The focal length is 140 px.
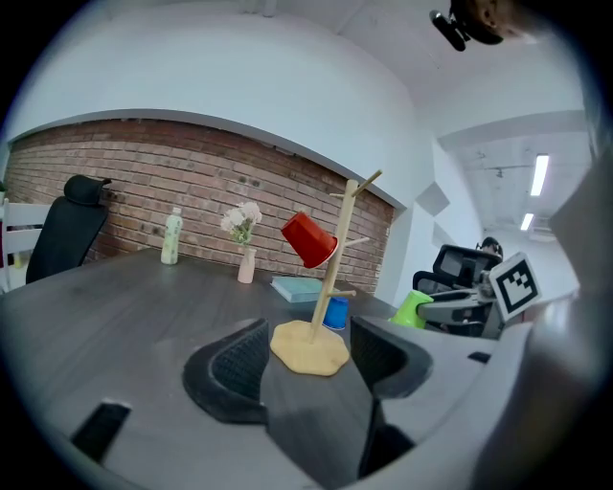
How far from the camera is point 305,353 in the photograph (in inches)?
8.85

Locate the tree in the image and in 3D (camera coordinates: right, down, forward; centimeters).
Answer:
(329,278), at (3.9, 5.9, 25.3)

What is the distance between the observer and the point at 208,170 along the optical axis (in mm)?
603

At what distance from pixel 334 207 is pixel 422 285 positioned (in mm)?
680

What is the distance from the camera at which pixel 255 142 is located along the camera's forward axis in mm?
670

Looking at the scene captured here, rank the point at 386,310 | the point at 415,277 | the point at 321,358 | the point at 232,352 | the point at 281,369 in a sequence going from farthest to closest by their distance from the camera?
the point at 415,277, the point at 386,310, the point at 321,358, the point at 281,369, the point at 232,352

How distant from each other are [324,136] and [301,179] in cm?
27.4

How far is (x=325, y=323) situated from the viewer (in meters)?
0.362

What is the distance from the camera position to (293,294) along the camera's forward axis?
1.498 feet

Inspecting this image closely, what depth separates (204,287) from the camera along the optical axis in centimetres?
37.6

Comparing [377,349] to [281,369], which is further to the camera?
[281,369]

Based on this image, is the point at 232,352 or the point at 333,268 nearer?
the point at 232,352

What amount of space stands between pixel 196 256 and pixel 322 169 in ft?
2.839

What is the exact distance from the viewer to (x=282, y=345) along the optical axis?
0.233m

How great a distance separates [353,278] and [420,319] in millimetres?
844

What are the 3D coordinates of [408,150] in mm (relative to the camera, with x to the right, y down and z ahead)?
(862, -811, 959)

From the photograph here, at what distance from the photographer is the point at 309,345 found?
0.251 metres

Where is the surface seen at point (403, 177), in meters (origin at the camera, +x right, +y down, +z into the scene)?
(0.747, -0.528, 0.946)
